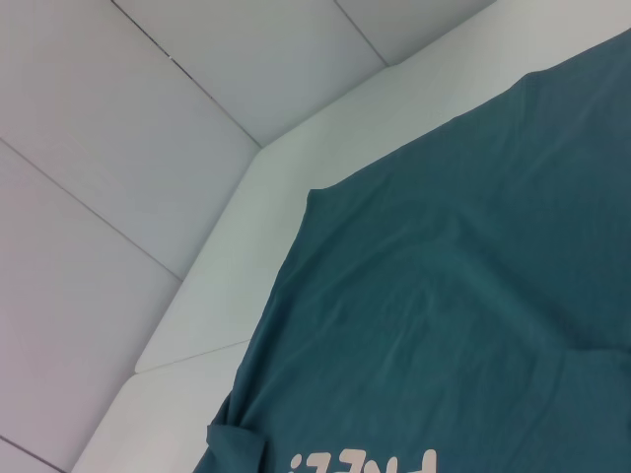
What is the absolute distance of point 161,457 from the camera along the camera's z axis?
0.806 m

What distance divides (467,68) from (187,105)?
2.366 feet

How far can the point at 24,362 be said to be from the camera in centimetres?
102.4

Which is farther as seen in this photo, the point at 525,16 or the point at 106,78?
the point at 106,78

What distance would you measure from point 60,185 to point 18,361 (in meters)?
0.330

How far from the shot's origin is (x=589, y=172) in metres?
0.537

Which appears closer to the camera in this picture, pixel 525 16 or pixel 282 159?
pixel 525 16

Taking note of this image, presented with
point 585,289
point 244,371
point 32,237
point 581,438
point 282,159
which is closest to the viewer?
point 581,438

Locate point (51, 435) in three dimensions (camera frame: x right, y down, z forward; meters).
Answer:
(-0.460, 0.337, 1.029)

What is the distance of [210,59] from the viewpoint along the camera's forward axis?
1.326 m

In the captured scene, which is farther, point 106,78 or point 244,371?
point 106,78

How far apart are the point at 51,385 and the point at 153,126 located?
1.879 feet

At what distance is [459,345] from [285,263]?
1.410 ft

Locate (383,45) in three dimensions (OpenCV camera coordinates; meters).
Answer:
(0.117, -0.367, 1.144)

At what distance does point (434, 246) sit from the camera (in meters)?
0.636

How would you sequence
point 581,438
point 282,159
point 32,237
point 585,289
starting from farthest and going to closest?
point 282,159 → point 32,237 → point 585,289 → point 581,438

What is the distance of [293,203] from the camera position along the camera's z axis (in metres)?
1.057

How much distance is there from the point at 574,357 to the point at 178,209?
3.375 ft

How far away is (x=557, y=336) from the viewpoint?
1.448 ft

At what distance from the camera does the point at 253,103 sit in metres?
1.382

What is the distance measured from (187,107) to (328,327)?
0.862m

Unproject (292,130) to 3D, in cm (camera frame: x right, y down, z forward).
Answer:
(-6.8, -24.8, 137.8)

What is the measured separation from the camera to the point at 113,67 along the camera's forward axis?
49.95 inches
